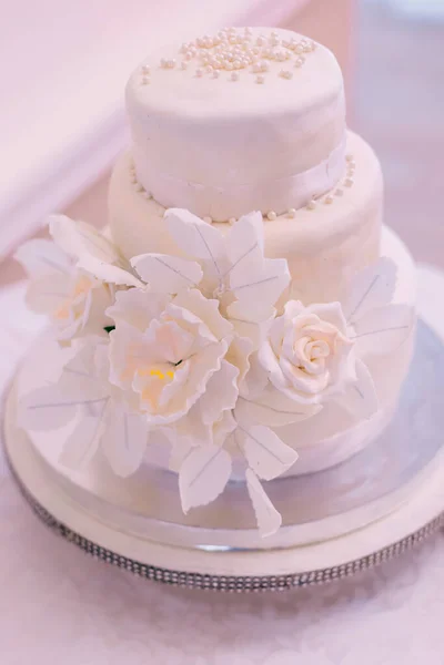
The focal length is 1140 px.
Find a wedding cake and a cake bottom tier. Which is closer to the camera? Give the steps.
Wedding cake: at (225, 285), depth ~ 73.4 cm
Cake bottom tier: at (334, 419), depth ~ 80.8 cm
Depths: 73.4 < 80.8
Closer: wedding cake
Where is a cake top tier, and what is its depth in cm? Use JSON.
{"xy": [238, 123], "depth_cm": 74.4}
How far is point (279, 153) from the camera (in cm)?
75.8
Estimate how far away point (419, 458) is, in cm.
87.0
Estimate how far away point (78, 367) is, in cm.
78.1
